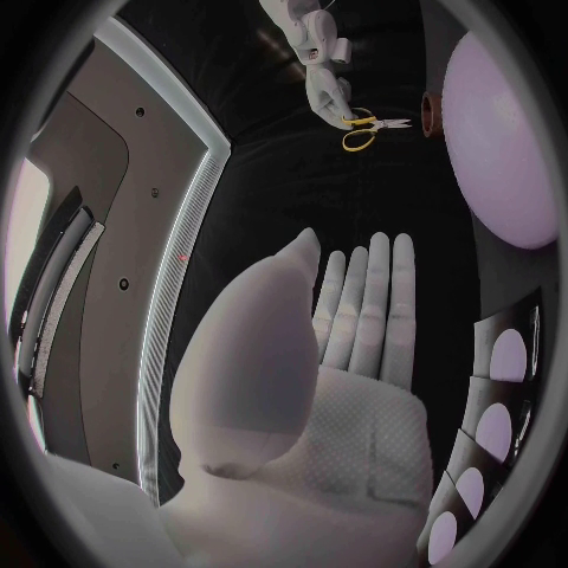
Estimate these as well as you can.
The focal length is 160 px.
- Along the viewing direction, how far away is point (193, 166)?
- approximately 117.8 centimeters
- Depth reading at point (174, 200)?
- approximately 110.7 centimeters
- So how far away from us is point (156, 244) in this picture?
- approximately 103.5 centimeters
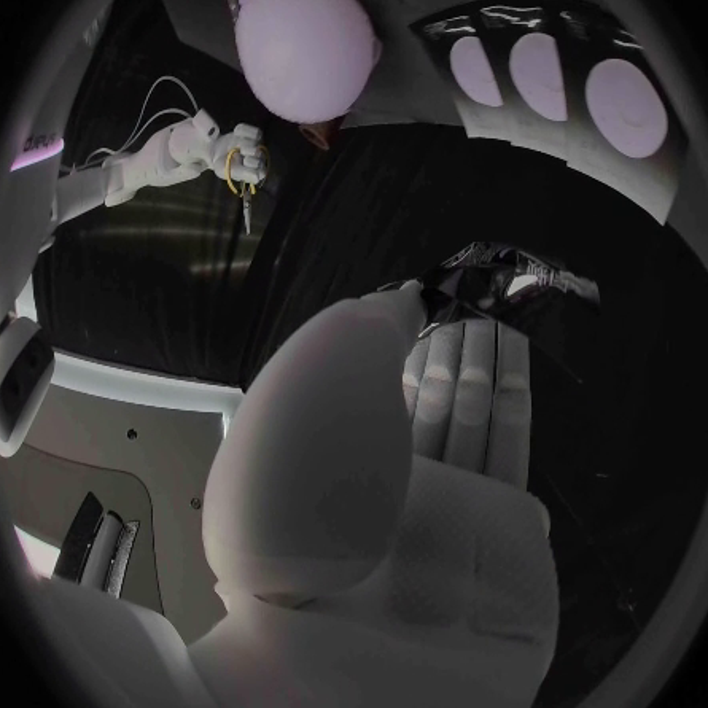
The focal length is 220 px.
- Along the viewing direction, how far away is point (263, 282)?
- approximately 145.9 centimeters
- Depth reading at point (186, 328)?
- approximately 126.1 centimeters
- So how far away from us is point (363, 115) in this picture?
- approximately 40.1 centimeters
